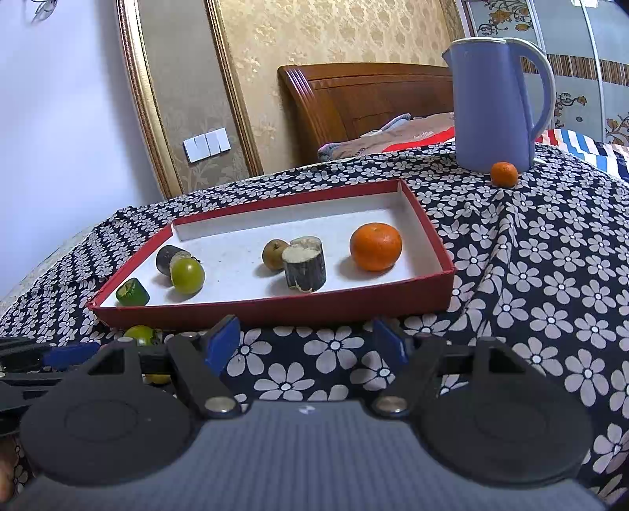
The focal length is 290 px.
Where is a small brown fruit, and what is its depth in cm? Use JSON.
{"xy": [271, 254], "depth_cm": 26.5}
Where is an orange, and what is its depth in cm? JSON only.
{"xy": [374, 243], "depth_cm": 22.8}
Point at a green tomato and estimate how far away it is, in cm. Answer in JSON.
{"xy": [186, 272], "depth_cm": 26.0}
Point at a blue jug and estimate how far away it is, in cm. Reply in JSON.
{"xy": [494, 128], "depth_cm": 37.2}
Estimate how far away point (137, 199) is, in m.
0.988
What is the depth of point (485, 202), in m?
0.309
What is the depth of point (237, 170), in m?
1.127
